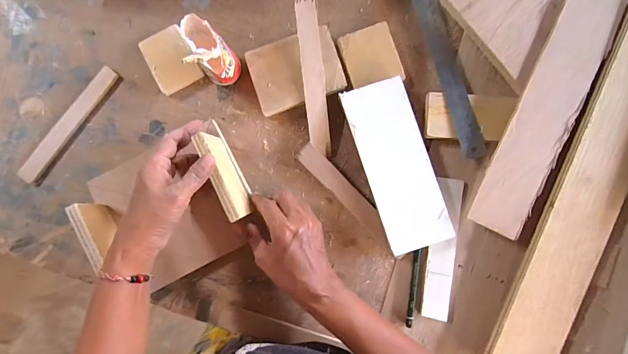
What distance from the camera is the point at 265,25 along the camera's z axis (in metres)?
0.415

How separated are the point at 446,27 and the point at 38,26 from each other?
498 millimetres

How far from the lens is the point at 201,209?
39.2cm

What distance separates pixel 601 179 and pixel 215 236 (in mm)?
425

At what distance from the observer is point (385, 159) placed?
373 millimetres

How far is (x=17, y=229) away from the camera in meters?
0.407

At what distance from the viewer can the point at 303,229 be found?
33.2cm

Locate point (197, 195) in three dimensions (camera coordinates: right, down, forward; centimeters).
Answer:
(-13.4, 2.1, 39.1)

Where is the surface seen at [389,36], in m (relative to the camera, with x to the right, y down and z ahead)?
(0.087, -0.163, 0.391)

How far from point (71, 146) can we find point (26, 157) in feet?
0.181

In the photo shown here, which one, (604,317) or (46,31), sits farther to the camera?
(46,31)

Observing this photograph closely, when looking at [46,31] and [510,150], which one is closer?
[510,150]

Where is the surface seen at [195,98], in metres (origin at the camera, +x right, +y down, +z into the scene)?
(-0.144, -0.095, 0.413)

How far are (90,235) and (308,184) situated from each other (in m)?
0.231

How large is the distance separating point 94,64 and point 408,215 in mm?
416

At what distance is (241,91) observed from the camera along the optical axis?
41.2 cm

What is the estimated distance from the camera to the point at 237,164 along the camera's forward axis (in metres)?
0.400

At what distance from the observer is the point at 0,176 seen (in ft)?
1.348

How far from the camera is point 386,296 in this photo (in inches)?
15.32

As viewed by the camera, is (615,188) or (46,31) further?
(46,31)

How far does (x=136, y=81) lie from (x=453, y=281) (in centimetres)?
44.0
